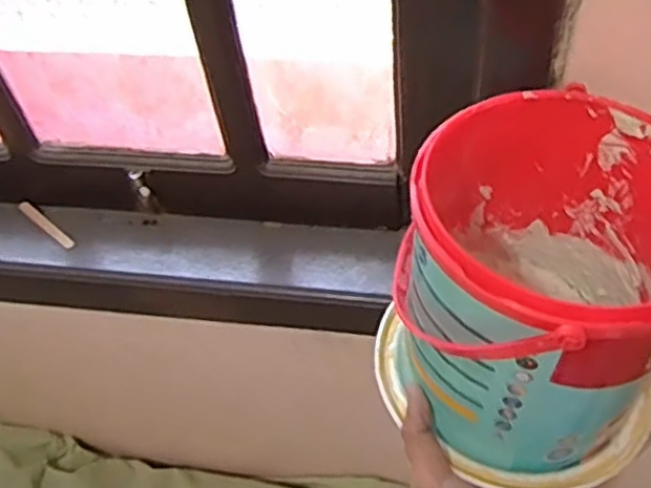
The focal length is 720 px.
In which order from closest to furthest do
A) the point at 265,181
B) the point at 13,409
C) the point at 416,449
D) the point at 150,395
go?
1. the point at 416,449
2. the point at 265,181
3. the point at 150,395
4. the point at 13,409

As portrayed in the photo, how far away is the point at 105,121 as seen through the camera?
0.680 meters

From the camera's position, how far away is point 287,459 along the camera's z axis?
96.3cm

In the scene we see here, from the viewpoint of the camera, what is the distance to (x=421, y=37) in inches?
20.92

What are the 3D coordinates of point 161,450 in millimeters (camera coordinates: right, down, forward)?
(-231, 292, 1017)

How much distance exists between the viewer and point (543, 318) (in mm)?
300

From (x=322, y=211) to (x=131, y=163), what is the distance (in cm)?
18.9

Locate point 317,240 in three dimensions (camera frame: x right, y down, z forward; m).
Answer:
(-0.007, -0.003, 0.707)

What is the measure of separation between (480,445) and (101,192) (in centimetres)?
47.9

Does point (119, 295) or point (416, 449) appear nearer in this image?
point (416, 449)

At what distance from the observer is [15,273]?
2.354 feet

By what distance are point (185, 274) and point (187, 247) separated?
0.030 m

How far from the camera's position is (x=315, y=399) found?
2.959 ft

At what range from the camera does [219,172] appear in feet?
2.255

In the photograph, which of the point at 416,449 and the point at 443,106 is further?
the point at 443,106

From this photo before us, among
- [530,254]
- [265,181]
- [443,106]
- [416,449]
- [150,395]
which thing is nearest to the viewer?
[416,449]

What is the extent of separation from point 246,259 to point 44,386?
1.501 ft

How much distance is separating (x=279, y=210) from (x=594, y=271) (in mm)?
336

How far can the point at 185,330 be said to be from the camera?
33.94 inches

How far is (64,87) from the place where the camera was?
2.166 ft

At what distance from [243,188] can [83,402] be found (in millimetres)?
476

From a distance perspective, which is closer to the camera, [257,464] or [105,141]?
[105,141]

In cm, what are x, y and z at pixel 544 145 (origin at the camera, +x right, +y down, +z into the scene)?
(13.1, -5.9, 42.3)
